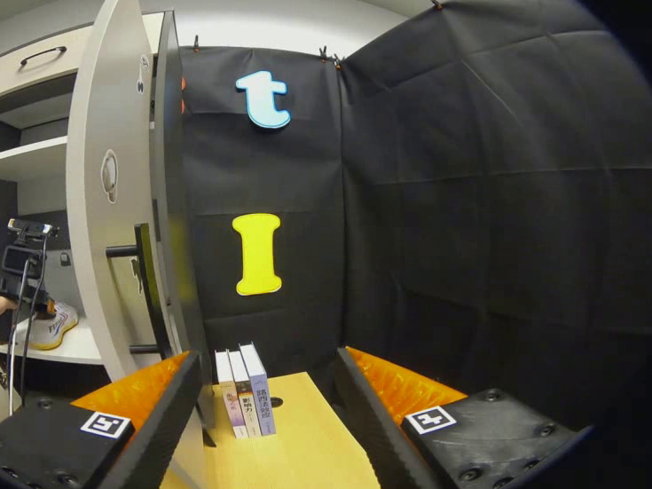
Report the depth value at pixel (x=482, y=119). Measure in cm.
58.2
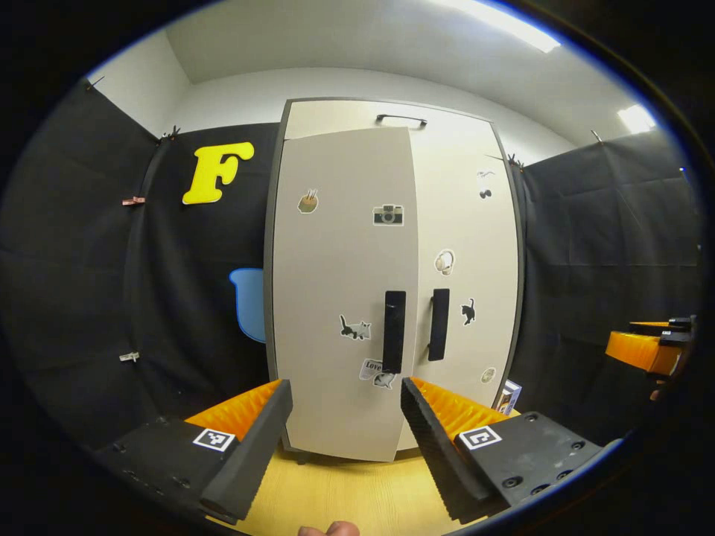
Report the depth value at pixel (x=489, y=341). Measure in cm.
42.4
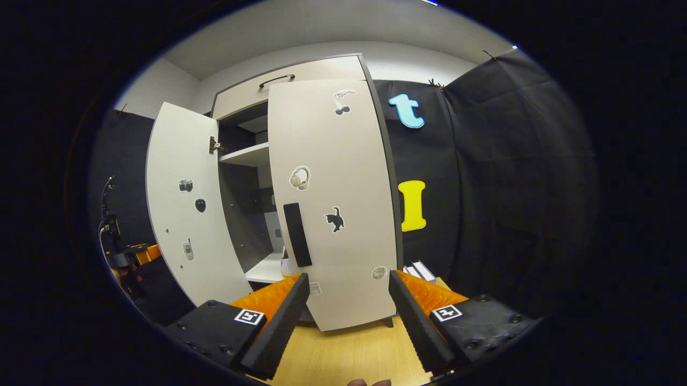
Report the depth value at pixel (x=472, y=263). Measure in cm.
81.0
